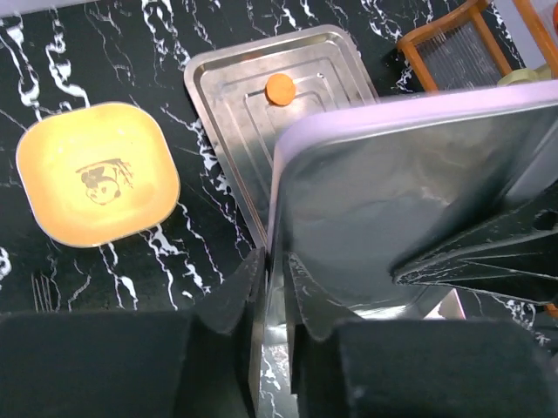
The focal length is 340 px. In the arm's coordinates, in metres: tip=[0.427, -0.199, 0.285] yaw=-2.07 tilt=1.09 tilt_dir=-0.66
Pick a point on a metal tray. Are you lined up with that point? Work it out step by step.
Metal tray: at (225, 78)
Spot straight below the gripper: (275, 256)
Offset right in the picture ≈ 0.004 m
Offset up in the picture ≈ 0.249 m
Picture right, in the arm's axes = (cos(yaw), sin(yaw)) = (cos(-2.07), sin(-2.07)) = (-0.479, -0.878)
Picture up, in the arm's axes = (-sin(yaw), cos(yaw)) = (0.878, -0.479)
Move = offset right × picture right + offset up × picture up = 0.004 × (-0.479, -0.878) + 0.249 × (0.878, -0.479) = (0.217, -0.123) m
Target = tip + move = (0.427, -0.199) + (0.217, -0.123) = (0.644, -0.322) m
Length of the move = √(0.217² + (-0.123)²) = 0.249 m
Lined up (within 0.02 m)? 0.249 ≥ 0.02, so no
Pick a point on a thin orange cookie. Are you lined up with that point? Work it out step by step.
Thin orange cookie: at (280, 86)
Spot straight below the gripper: (275, 256)
Offset right in the picture ≈ 0.078 m
Offset up in the picture ≈ 0.248 m
Picture right, in the arm's axes = (cos(yaw), sin(yaw)) = (cos(-2.07), sin(-2.07)) = (-0.479, -0.878)
Picture up, in the arm's axes = (-sin(yaw), cos(yaw)) = (0.878, -0.479)
Move = offset right × picture right + offset up × picture up = 0.078 × (-0.479, -0.878) + 0.248 × (0.878, -0.479) = (0.180, -0.187) m
Target = tip + move = (0.427, -0.199) + (0.180, -0.187) = (0.607, -0.386) m
Length of the move = √(0.180² + (-0.187)²) = 0.260 m
Lined up (within 0.02 m)? 0.260 ≥ 0.02, so no
